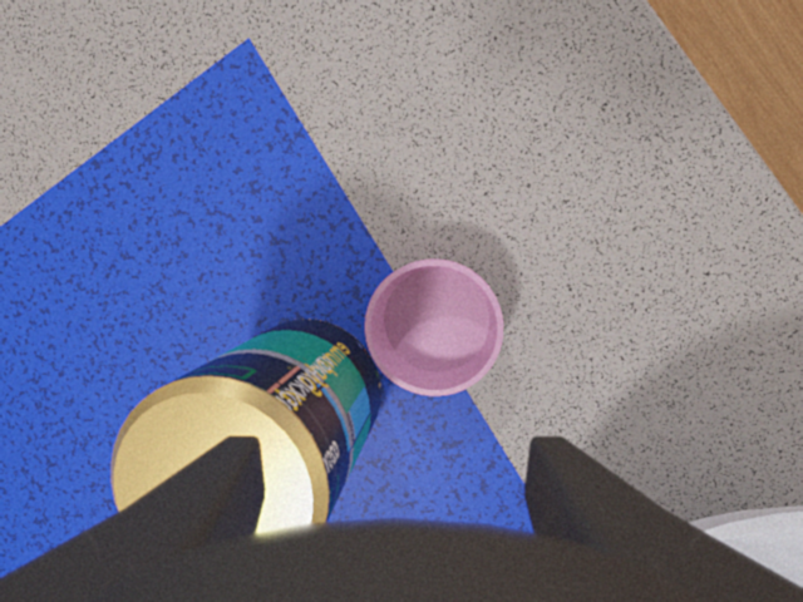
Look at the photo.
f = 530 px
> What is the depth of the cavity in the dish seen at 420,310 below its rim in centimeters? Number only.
2.0
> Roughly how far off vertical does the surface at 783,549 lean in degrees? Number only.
39
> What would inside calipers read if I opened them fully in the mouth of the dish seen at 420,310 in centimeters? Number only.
5.6
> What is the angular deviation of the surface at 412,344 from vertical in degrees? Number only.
90
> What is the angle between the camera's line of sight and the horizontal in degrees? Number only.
79
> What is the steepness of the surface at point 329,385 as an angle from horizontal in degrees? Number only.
90
